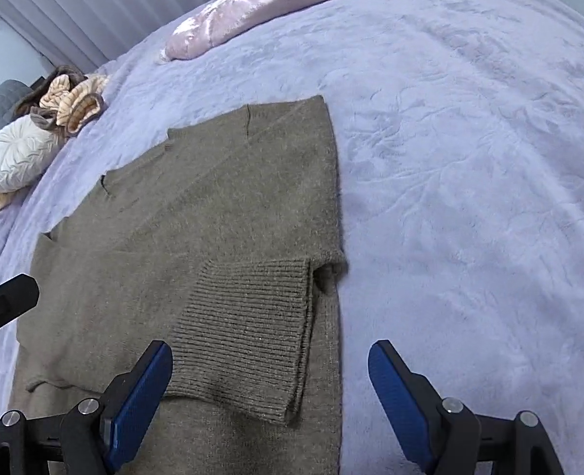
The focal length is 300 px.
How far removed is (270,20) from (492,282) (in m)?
0.575

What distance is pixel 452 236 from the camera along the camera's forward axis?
14.2 centimetres

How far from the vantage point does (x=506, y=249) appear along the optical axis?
0.125 metres

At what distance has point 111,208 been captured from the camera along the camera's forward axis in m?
0.300

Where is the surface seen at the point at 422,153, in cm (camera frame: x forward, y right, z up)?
(17.8, 8.6, 5.6)

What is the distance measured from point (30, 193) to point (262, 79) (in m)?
0.808

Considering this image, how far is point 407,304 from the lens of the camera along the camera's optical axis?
13.3cm

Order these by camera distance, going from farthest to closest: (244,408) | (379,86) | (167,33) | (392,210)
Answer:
(167,33) > (379,86) > (392,210) > (244,408)

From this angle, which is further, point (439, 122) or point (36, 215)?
point (36, 215)

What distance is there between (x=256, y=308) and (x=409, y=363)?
0.080m

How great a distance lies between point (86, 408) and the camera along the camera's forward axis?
0.193 ft

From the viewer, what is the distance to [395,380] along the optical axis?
0.085 meters

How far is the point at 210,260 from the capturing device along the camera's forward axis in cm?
18.7

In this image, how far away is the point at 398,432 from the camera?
0.244ft

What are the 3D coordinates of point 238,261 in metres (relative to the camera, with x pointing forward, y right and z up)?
(0.177, -0.032, -0.014)

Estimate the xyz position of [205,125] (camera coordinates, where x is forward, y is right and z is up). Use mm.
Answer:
(284, -87, 117)

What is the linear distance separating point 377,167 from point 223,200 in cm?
11.0

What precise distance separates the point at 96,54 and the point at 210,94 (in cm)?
186.6

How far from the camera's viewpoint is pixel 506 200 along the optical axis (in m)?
0.139

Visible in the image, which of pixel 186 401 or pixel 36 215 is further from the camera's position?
pixel 36 215

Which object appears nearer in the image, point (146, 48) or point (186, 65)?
point (186, 65)

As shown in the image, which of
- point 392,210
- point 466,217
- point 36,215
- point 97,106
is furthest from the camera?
point 97,106

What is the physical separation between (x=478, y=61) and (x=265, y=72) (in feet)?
0.762
